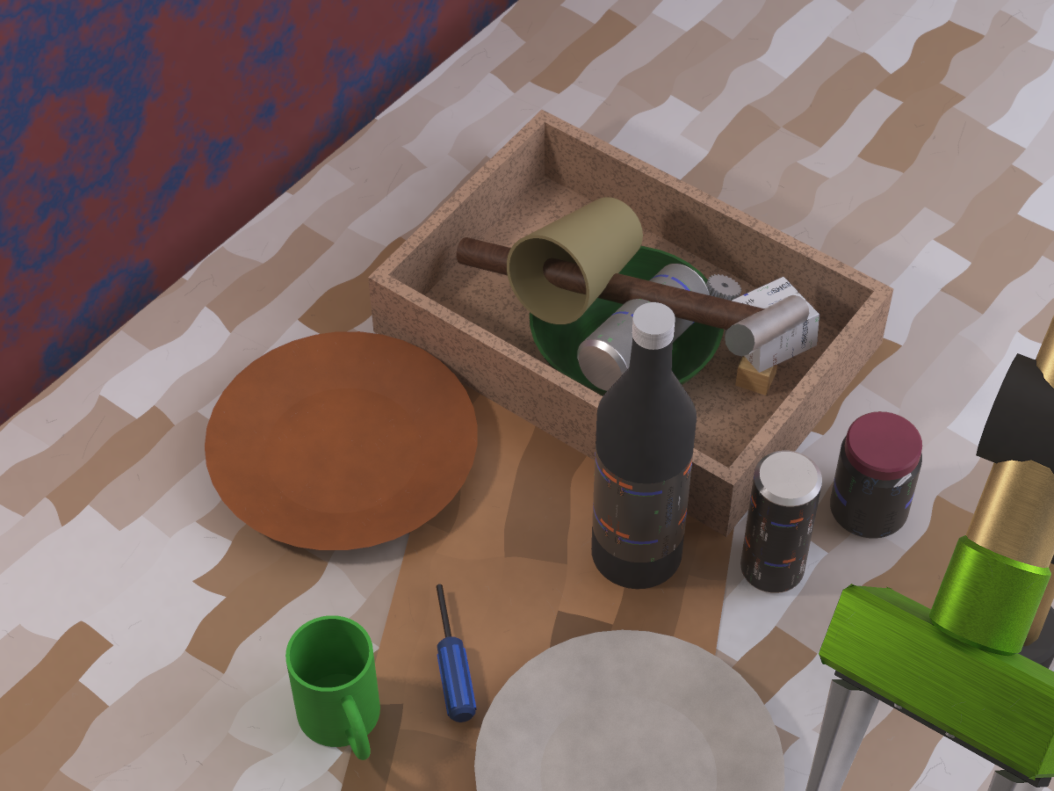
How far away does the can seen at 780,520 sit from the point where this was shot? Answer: 1.55 m
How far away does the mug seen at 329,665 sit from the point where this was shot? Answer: 1.57 m
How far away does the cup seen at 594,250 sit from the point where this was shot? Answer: 1.69 m
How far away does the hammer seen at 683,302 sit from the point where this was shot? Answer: 1.68 m
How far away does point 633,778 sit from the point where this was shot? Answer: 1.53 m
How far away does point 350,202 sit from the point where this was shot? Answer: 1.90 m
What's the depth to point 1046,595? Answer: 1.50 m
